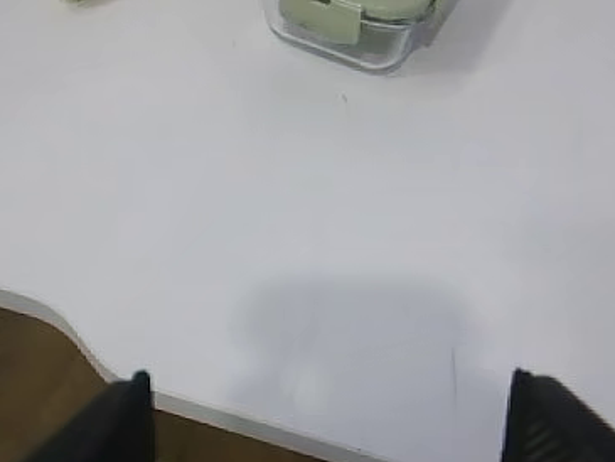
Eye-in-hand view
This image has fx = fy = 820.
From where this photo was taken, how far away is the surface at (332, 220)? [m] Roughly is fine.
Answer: approx. 0.40 meters
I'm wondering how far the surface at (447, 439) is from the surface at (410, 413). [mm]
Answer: approx. 18 millimeters
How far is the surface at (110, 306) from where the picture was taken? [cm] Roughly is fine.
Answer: approx. 37 centimeters
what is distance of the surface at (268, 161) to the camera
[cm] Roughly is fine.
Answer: approx. 43 centimeters
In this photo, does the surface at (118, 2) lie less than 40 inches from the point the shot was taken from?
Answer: yes
